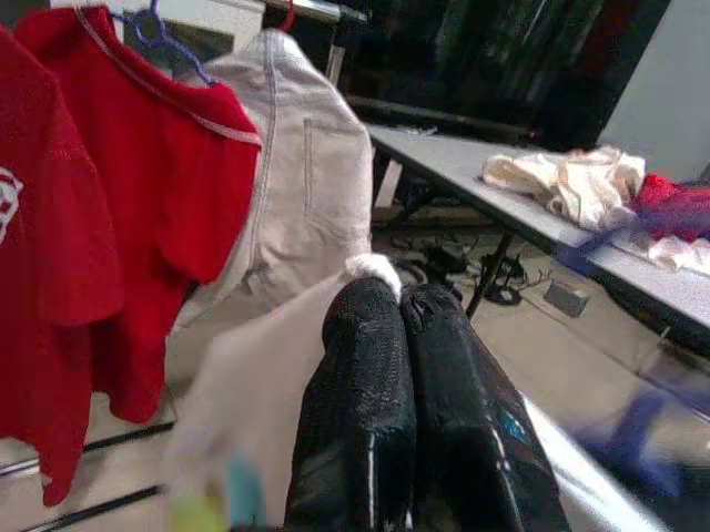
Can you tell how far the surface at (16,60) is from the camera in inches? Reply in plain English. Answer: Somewhere near 15.9 in.
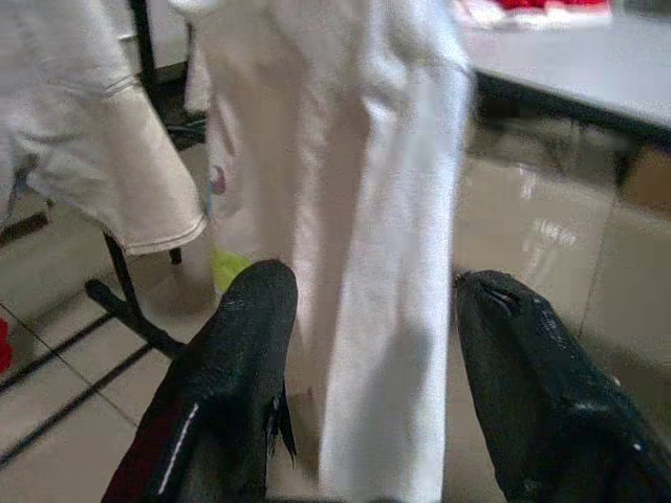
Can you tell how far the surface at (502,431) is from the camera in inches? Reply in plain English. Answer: Somewhere near 2.9 in.
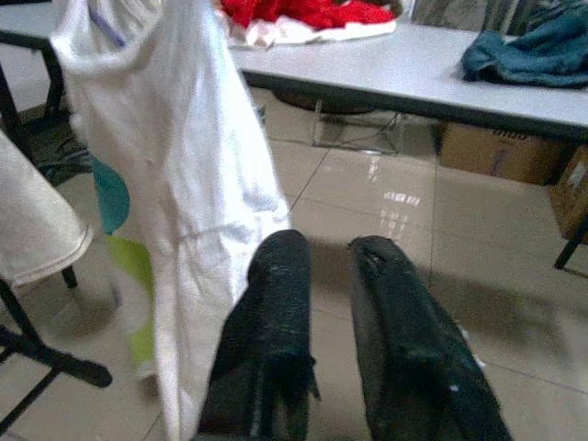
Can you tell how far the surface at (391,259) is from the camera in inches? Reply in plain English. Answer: Somewhere near 3.1 in.
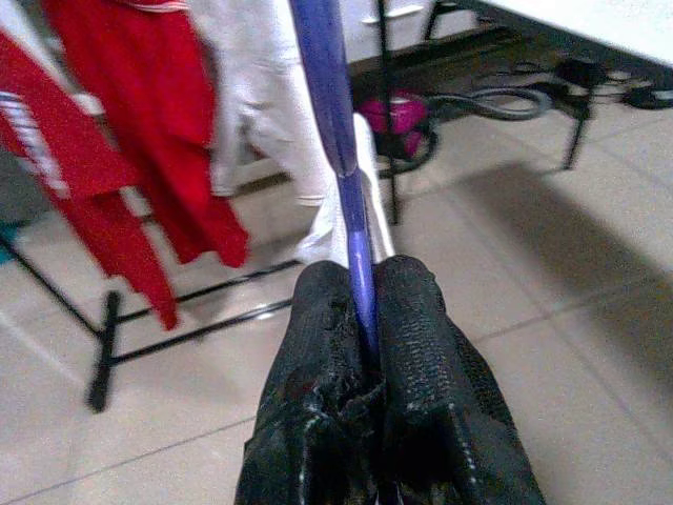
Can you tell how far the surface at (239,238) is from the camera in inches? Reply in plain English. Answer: Somewhere near 39.4 in.
